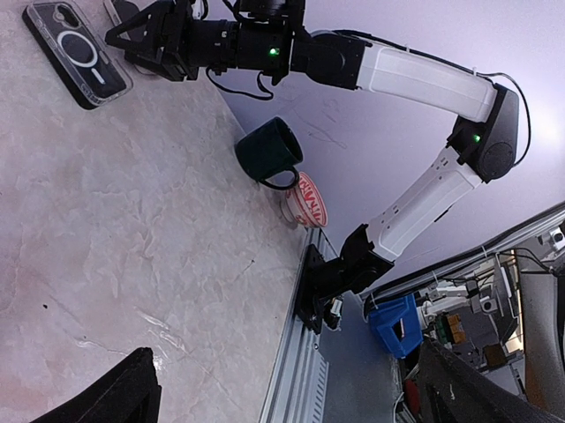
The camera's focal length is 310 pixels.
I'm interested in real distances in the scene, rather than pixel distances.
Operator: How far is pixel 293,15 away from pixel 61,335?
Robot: 13.4 inches
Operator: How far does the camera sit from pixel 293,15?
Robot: 10.7 inches
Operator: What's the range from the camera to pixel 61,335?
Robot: 6.3 inches
